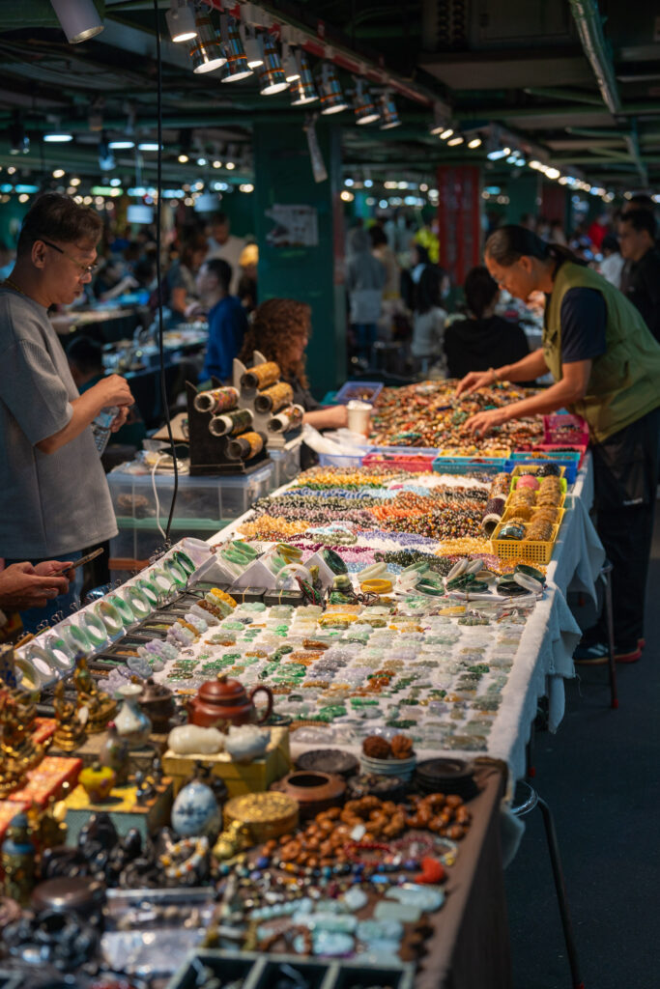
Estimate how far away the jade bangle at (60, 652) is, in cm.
274.4
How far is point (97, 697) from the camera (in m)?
2.305
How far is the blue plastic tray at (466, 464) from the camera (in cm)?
504.7
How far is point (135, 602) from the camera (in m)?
3.172
